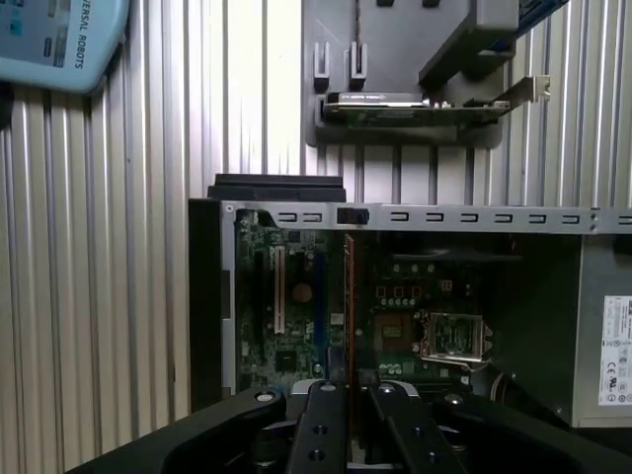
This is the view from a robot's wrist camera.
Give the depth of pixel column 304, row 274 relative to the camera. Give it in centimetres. Approximately 40 centimetres.
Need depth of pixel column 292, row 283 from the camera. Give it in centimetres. Approximately 40 centimetres.
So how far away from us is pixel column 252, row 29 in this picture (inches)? Approximately 15 inches.
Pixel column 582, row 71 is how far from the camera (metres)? Approximately 0.41 metres.
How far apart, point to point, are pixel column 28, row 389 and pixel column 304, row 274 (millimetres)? Approximately 324 millimetres.
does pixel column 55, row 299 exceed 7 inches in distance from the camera Yep.
